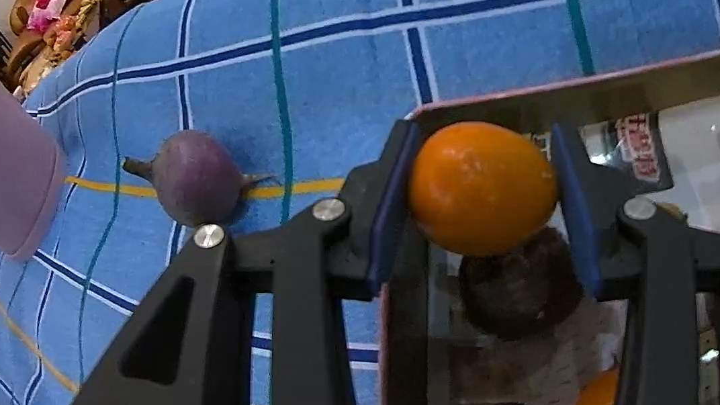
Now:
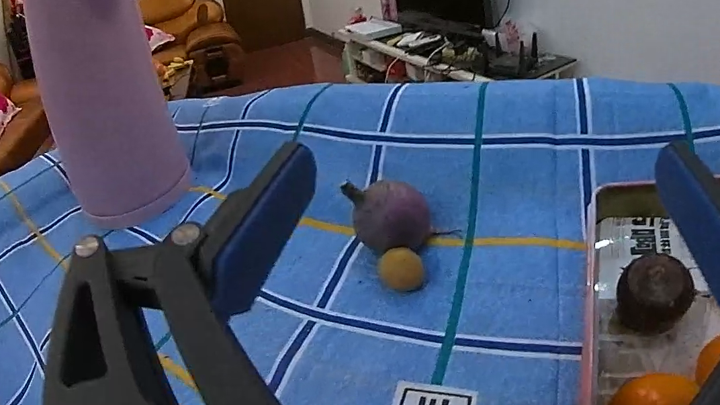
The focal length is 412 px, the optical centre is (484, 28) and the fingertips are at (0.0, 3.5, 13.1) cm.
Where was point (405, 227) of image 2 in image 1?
[200, 198]
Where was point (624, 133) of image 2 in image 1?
out of view
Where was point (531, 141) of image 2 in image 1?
[339, 29]
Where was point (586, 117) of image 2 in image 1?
out of view
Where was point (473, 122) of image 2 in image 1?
[268, 17]
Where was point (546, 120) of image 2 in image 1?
out of view
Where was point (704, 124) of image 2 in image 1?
out of view
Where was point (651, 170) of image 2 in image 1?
[514, 48]
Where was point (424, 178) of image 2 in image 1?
[229, 108]
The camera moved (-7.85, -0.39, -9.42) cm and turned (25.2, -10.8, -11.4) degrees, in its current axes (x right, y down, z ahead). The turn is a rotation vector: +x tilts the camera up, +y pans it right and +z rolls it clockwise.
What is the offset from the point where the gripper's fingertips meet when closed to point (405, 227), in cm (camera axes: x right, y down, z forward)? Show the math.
Same point in image 1: (200, 198)
Lens distortion: too large to triangulate
Depth by eye ≈ 22.2 cm
Right of the camera ≈ -4.7 cm
Down from the camera ≈ 11.8 cm
From the fingertips = (right, down, depth) − fingertips = (-4.7, 11.8, 22.2) − (0.0, 3.5, 13.1) = (-4.7, 8.3, 9.1) cm
Would closing now pinch that exact spot? no
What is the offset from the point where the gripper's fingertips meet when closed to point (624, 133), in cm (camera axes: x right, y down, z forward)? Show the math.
Same point in image 1: out of view, so can't triangulate
Depth by eye ≈ 28.0 cm
Right of the camera ≈ 10.2 cm
Down from the camera ≈ 7.6 cm
From the fingertips = (right, down, depth) − fingertips = (10.2, 7.6, 28.0) − (0.0, 3.5, 13.1) = (10.2, 4.1, 14.9) cm
Would closing now pinch that exact spot? no
